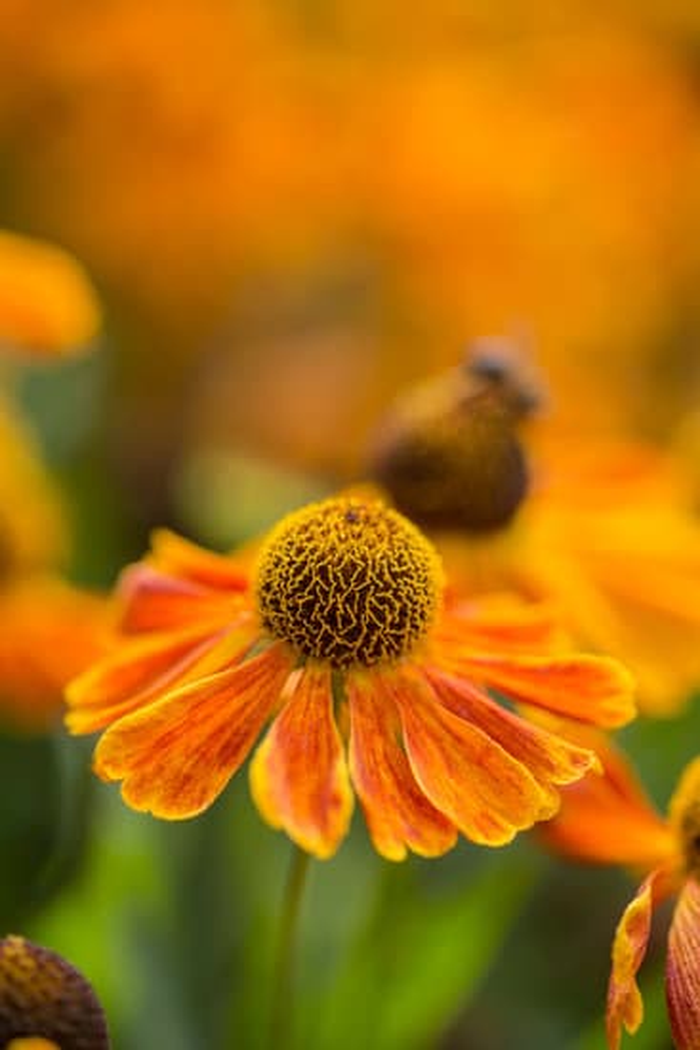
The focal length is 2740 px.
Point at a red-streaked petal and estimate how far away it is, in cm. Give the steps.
Pixel: (191, 737)
Opposite edges: (123, 791), (290, 663)
Size in pixels = sqrt((290 - 123)^2 + (791 - 663)^2) = 210 px
True size: about 1.9 cm
Distance from the camera = focal length * true size / size in pixels = 2740 * 1.9 / 210 = 24.8 cm
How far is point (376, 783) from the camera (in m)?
0.250
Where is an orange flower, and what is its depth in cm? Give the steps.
Pixel: (338, 688)
Opposite edges: (86, 672), (628, 718)
Size in pixels = sqrt((628 - 86)^2 + (718 - 672)^2) = 544 px
True size: about 5.3 cm
Distance from the camera = focal length * true size / size in pixels = 2740 * 5.3 / 544 = 26.7 cm
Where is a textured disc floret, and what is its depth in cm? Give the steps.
Pixel: (348, 583)
Opposite edges: (258, 569), (439, 596)
Size in pixels = sqrt((439 - 258)^2 + (596 - 569)^2) = 183 px
True size: about 1.8 cm
Distance from the camera = focal length * true size / size in pixels = 2740 * 1.8 / 183 = 27.0 cm
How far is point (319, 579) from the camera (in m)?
0.269
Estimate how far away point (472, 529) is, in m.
0.331
